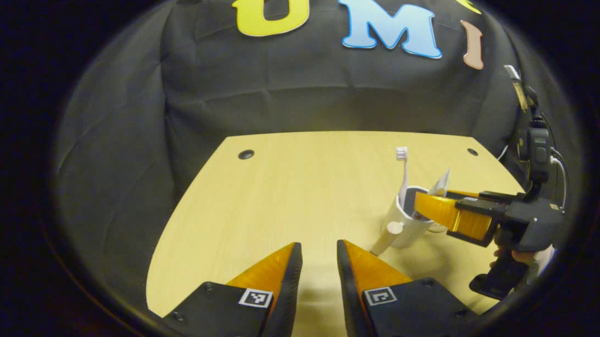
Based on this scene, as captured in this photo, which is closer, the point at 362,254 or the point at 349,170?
the point at 362,254

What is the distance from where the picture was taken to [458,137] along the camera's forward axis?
56.9 centimetres

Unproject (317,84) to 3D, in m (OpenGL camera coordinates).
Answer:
(0.061, 0.368, -0.610)

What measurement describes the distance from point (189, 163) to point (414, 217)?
1.124 meters

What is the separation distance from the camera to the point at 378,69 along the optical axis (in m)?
0.522

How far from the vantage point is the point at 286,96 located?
0.655 metres

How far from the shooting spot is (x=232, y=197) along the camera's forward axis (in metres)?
0.413

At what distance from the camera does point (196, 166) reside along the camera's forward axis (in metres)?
0.949

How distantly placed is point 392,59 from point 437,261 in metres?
0.735

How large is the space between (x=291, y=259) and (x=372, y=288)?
0.212ft

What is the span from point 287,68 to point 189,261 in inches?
29.43

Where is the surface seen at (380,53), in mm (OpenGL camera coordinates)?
(293, 497, -477)

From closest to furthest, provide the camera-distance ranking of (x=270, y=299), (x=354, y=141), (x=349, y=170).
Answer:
(x=270, y=299) → (x=349, y=170) → (x=354, y=141)

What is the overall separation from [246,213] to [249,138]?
423mm

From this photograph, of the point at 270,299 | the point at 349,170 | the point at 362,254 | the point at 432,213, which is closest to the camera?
the point at 270,299

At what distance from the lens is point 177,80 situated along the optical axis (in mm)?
602

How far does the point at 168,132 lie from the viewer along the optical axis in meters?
0.772

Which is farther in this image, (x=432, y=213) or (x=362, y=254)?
(x=432, y=213)

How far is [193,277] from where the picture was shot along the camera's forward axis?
9.24 inches

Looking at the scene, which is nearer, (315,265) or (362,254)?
(362,254)

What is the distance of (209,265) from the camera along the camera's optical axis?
0.856ft

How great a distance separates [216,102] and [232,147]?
0.279 m

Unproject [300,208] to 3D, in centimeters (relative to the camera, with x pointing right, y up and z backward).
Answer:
(-0.1, -9.3, -35.5)
